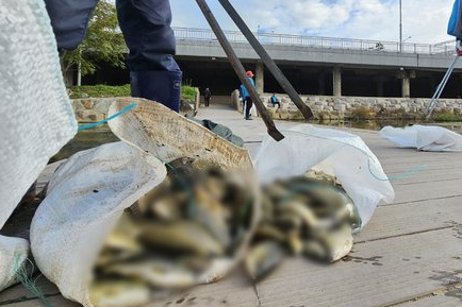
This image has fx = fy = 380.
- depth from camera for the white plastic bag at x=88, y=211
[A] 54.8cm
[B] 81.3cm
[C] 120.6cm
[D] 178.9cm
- [B] 81.3cm
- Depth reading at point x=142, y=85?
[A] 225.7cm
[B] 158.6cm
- [B] 158.6cm
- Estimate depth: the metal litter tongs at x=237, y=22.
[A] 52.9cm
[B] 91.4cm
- [B] 91.4cm
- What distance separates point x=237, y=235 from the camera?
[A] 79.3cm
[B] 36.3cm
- [B] 36.3cm
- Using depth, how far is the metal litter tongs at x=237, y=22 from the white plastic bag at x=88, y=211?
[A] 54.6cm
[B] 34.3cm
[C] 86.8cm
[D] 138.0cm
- [A] 54.6cm
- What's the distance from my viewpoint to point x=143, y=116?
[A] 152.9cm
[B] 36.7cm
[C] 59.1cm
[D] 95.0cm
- [D] 95.0cm
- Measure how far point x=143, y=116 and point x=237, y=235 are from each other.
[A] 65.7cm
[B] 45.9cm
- [A] 65.7cm
